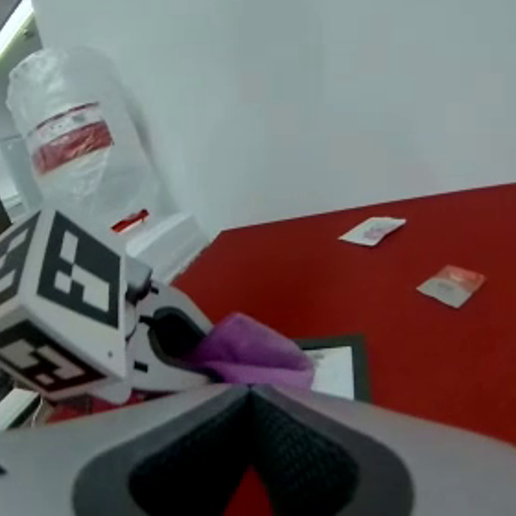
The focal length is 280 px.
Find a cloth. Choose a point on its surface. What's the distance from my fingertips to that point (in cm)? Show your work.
Where the fingertips would meet: pixel (225, 378), depth ≈ 10.7 cm
Cloth: pixel (242, 351), depth ≈ 22.0 cm
Ahead = object depth - fingertip depth = 22.0 - 10.7 = 11.3 cm
Right of the fingertips ≈ 0.7 cm
Down from the fingertips ≈ 3.2 cm
Total distance = √(ahead² + right² + down²) = √(11.3² + 0.7² + 3.2²) = 11.8 cm
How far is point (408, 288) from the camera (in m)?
0.33
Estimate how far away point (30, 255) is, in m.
0.11
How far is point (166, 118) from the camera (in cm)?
69.4
